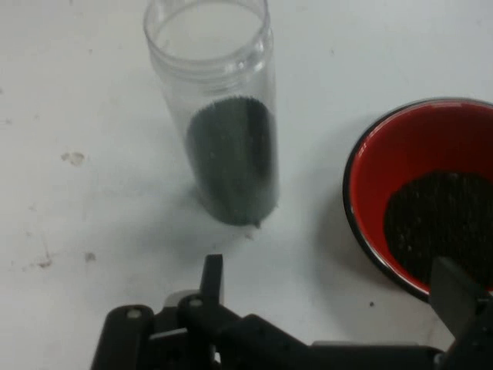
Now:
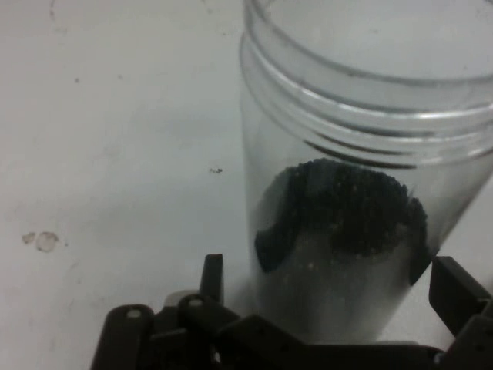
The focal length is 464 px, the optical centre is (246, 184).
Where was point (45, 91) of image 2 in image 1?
[70, 60]
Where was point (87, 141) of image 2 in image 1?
[99, 94]
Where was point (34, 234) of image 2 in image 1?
[68, 154]
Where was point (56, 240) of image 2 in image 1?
[83, 157]
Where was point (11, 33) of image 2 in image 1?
[44, 17]
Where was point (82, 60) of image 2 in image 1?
[94, 36]
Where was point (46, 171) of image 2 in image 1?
[74, 115]
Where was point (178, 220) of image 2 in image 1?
[158, 144]
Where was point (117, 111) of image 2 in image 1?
[119, 73]
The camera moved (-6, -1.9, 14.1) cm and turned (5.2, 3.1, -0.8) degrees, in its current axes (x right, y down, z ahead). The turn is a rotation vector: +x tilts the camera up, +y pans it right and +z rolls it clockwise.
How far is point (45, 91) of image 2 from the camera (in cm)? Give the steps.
In image 1: (70, 60)
Lens distortion: small
With the camera's turn undone = (70, 60) rotated by (-5.2, -3.1, 0.8) degrees = (46, 99)
Disparity in y = 99 - 91 = 8 px, too small to triangulate
Depth: about 32.3 cm
